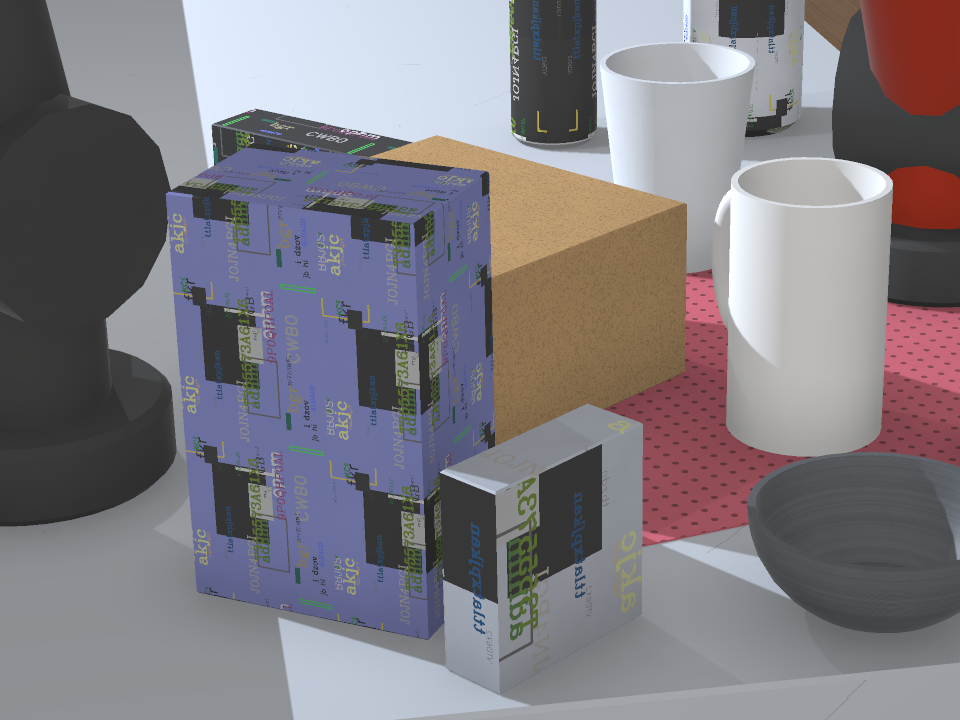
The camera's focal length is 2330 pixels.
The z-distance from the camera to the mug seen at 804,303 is 0.988 m.
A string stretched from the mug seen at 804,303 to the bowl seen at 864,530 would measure 0.114 m.
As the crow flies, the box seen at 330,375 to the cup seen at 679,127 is 0.391 m.
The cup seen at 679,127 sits 1.185 m from the camera.
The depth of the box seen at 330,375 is 0.849 m.
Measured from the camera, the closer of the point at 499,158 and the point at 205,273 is the point at 205,273.
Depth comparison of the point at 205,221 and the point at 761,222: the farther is the point at 761,222.
